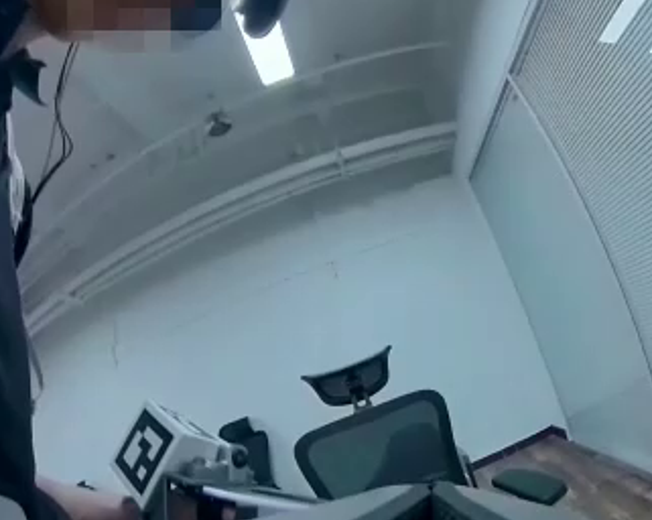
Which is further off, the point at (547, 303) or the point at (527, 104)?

point at (547, 303)

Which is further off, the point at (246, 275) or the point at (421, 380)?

point at (246, 275)

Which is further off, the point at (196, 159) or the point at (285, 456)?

point at (196, 159)

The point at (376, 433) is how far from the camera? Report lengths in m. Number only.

0.9

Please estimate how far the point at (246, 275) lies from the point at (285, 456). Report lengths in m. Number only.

1.7

